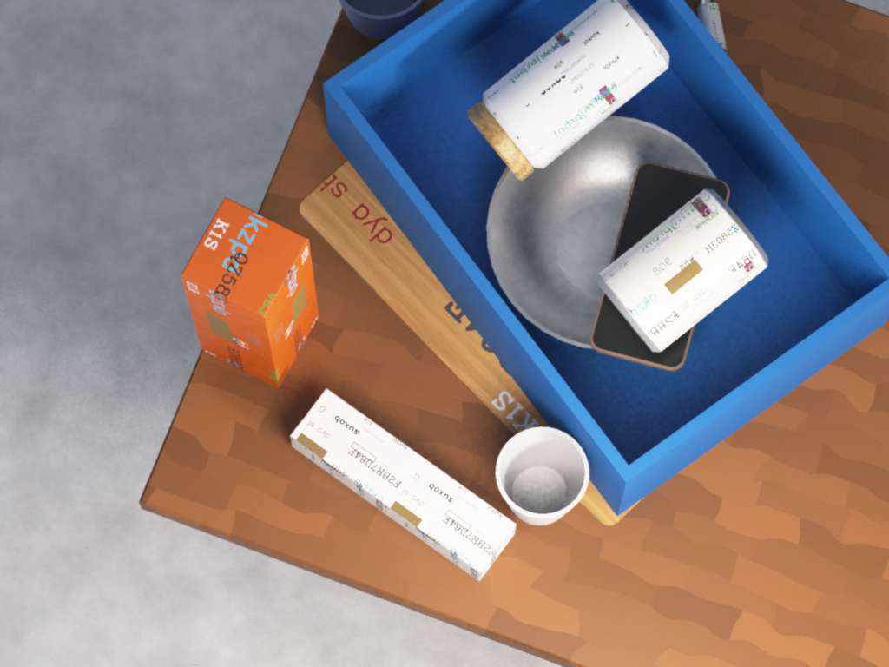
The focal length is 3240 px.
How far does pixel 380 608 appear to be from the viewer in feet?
10.126

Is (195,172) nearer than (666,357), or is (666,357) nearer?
(666,357)

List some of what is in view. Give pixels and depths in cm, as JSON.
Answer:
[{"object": "can", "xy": [682, 270], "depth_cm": 237.2}]

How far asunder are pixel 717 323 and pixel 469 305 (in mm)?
197

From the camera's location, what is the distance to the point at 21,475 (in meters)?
3.119

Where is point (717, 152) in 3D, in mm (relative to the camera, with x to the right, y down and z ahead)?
(215, -142, 2546)

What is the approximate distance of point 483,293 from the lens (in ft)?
7.856

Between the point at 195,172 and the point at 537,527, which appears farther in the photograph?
the point at 195,172

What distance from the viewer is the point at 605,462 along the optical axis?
2.379 metres

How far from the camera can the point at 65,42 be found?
323.4 centimetres

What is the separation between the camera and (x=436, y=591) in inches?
96.79

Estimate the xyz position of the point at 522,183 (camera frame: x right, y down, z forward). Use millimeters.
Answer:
(60, -116, 2508)

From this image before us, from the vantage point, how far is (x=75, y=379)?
3.144 meters

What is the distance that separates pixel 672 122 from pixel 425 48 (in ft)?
0.689

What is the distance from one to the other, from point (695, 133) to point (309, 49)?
770mm

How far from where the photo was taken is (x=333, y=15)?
3.242 metres

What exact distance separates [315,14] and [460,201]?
0.753 metres

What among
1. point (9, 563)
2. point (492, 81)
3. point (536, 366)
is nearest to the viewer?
point (536, 366)
